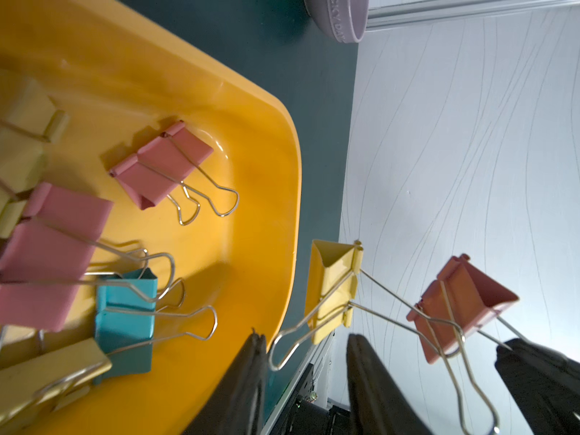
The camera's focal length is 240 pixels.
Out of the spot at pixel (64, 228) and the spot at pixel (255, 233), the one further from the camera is the spot at pixel (255, 233).
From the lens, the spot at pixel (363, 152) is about 62.0 cm away.
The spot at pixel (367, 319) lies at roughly 66.6 cm from the camera.
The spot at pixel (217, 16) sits 17.8 cm from the camera.
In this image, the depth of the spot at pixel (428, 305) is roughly 11.8 cm.
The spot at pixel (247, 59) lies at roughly 21.2 cm from the camera.
